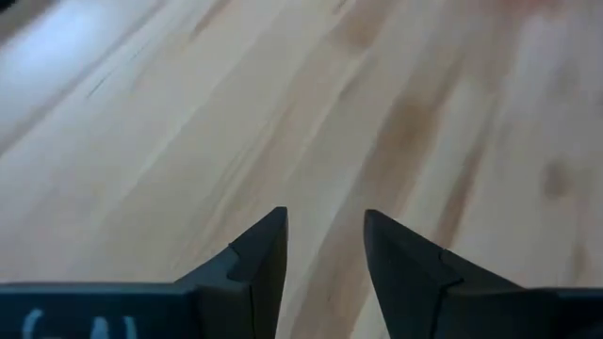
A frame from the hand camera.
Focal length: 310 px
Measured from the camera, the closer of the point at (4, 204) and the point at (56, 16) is the point at (4, 204).
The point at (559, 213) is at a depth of 25.0 cm.
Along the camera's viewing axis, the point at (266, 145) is 23.8 cm out.
